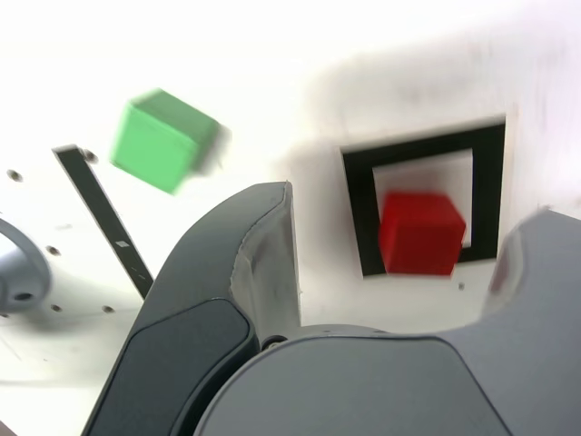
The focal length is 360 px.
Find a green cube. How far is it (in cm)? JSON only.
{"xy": [162, 140], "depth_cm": 18.9}
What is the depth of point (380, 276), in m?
0.275
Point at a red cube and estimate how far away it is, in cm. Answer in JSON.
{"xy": [419, 233], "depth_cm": 20.7}
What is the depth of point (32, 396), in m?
0.406
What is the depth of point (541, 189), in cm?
22.9
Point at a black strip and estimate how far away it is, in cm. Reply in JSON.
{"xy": [99, 219], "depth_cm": 26.8}
